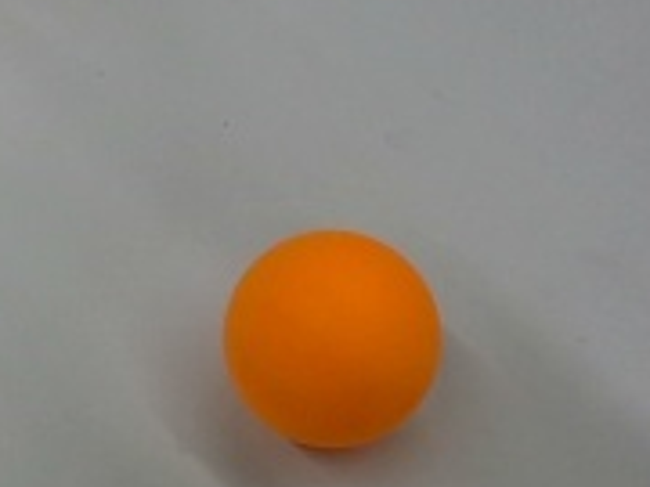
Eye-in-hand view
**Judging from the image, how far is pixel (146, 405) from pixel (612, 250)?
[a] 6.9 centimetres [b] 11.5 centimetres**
b

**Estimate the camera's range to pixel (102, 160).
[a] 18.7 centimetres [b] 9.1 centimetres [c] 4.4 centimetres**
a

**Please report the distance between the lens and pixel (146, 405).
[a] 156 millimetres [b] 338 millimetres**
a

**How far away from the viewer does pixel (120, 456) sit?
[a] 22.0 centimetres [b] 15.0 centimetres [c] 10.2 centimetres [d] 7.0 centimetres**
b

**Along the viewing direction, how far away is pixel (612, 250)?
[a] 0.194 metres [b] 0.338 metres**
a

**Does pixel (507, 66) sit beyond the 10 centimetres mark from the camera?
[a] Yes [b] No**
a

